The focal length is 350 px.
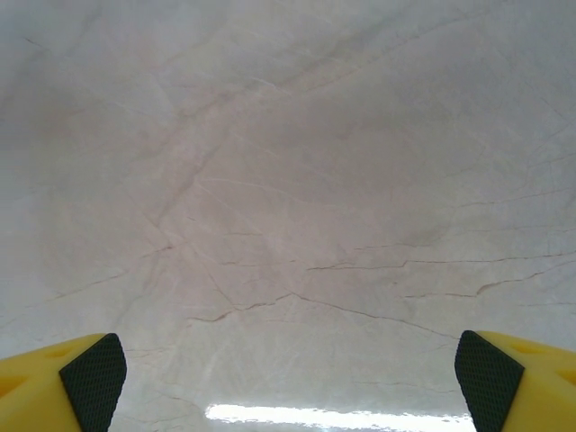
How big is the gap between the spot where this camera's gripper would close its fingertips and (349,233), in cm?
10.0

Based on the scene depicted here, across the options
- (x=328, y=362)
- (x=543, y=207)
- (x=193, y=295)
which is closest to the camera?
(x=543, y=207)

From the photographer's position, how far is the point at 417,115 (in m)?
0.17

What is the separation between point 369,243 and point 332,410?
0.295 ft

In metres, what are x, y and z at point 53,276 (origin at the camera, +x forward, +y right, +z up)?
(0.250, -0.164, -0.042)

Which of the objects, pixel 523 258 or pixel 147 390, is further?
pixel 147 390

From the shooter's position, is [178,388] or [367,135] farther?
[178,388]

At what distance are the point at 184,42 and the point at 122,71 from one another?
1.97 inches

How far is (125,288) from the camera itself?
0.23 meters

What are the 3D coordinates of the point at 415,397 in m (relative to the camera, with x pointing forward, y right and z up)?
(0.171, 0.064, -0.088)

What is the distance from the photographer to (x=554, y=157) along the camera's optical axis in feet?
0.51

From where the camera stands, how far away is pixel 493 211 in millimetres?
163

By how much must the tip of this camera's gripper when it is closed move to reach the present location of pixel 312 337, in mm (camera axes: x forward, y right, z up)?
(96, 14, -29)

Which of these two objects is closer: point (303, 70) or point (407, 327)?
point (407, 327)

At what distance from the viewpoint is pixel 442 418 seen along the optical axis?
16.7 centimetres

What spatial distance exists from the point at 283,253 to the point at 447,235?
0.08 m

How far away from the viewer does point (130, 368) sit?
0.743 feet

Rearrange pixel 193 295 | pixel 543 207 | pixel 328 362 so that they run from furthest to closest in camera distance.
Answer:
pixel 193 295 > pixel 328 362 > pixel 543 207

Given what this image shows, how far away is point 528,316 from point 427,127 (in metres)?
0.10

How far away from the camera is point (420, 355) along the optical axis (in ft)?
0.56

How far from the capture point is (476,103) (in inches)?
6.55

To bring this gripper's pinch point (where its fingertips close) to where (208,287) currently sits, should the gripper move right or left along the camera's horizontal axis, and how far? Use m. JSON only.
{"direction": "left", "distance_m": 0.046}

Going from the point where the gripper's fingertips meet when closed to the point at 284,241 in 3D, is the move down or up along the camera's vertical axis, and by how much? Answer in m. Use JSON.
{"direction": "up", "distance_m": 0.022}

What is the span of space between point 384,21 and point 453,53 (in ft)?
0.13

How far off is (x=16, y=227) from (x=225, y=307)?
0.18 m

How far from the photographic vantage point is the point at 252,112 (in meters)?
0.20

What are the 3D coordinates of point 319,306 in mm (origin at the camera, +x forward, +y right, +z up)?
(188, 19, -47)
